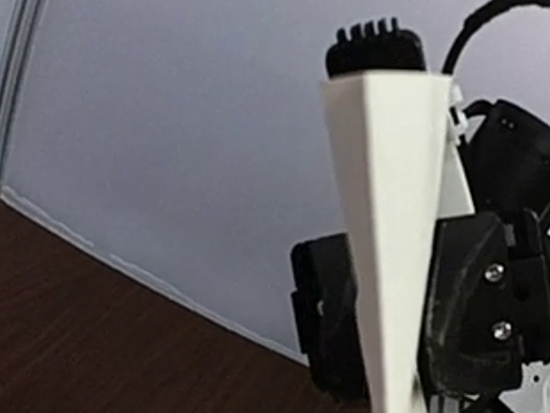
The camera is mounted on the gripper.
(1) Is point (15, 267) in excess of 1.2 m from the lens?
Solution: no
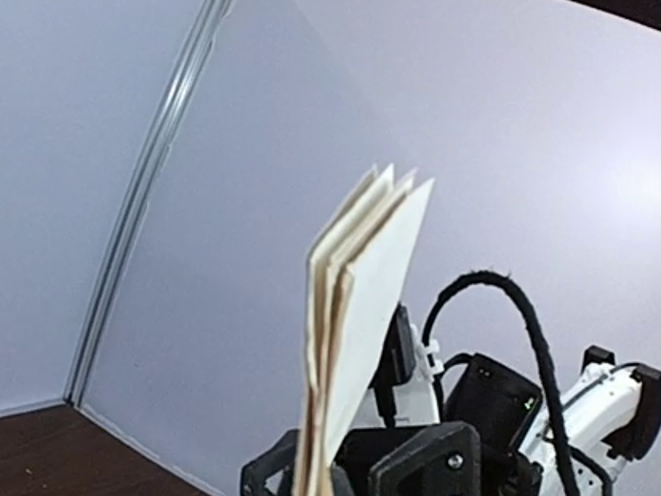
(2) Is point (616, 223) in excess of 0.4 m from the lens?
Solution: yes
